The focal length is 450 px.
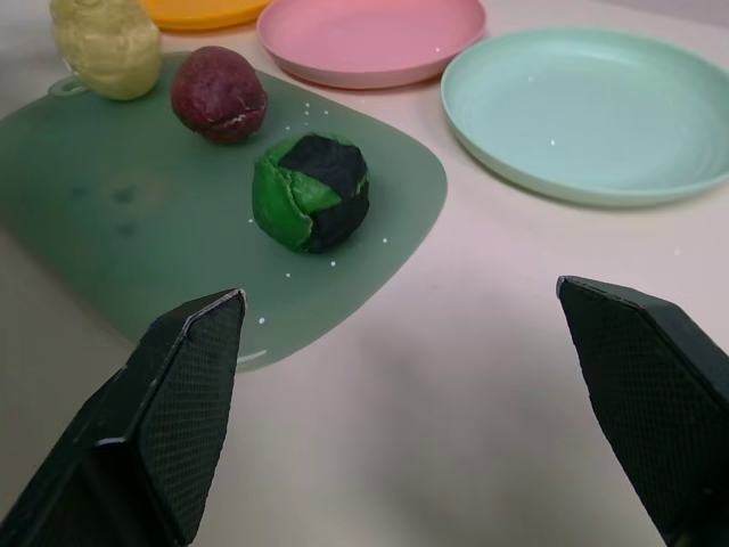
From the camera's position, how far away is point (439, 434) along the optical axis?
0.570ft

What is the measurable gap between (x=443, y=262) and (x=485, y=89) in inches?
6.67

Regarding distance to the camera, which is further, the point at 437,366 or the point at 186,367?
the point at 437,366

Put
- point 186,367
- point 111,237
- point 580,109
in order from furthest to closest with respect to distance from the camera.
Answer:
1. point 580,109
2. point 111,237
3. point 186,367

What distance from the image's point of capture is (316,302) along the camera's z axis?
0.713ft

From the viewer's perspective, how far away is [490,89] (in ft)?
1.080

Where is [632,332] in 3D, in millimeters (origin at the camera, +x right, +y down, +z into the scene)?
(46, 10, 75)

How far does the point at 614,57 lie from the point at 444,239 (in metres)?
0.237

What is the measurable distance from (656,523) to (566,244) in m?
0.188

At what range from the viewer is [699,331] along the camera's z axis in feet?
0.226

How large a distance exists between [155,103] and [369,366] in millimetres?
275

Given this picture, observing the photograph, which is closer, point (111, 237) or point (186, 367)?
point (186, 367)

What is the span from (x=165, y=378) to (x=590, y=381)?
0.255 ft

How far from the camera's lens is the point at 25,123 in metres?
0.330

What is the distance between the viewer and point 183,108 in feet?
0.882

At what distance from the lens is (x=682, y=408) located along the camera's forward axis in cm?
6.3

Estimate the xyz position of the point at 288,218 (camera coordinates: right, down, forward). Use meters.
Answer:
(-0.033, -0.026, 0.212)

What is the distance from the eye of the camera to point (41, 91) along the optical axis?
0.360 m

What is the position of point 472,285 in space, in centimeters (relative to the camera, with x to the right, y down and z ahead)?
(5.7, 0.6, 22.2)

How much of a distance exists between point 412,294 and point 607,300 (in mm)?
139

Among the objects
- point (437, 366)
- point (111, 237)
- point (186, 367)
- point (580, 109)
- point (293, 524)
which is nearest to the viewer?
point (186, 367)

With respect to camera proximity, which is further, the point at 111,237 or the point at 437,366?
the point at 111,237

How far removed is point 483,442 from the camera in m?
0.167
